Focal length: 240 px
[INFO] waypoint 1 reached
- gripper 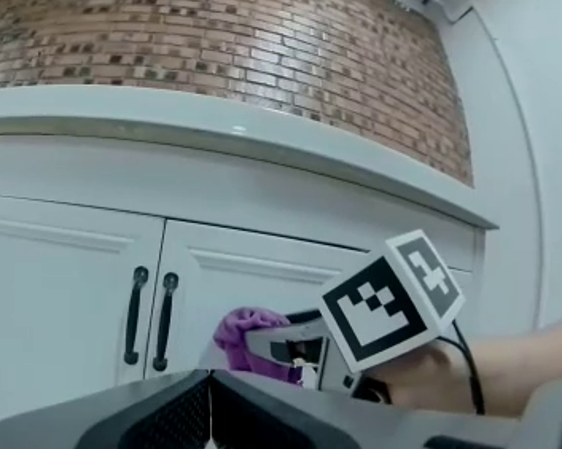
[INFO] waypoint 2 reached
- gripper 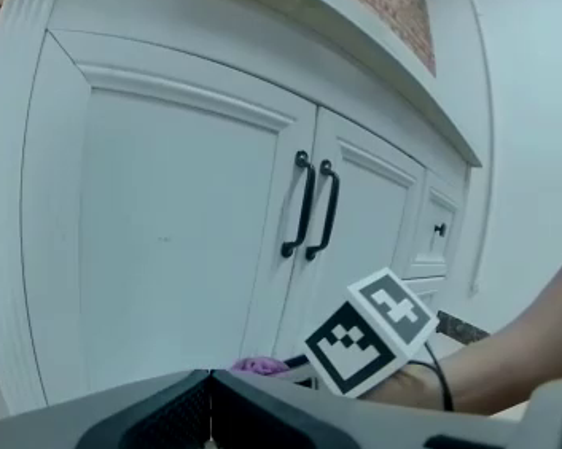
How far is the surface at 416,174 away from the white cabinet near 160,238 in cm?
44.9
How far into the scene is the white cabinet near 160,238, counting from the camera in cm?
20.1
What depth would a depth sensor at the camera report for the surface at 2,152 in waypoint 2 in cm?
10.5
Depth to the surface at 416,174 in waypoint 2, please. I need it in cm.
44.6
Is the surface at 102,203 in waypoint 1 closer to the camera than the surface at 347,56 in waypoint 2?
Yes.
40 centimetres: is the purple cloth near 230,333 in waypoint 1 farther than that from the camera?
No.
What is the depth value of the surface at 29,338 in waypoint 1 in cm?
17.2
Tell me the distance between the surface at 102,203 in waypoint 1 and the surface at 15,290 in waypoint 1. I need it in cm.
17.1
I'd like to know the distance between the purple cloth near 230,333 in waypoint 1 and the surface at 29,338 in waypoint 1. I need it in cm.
26.8
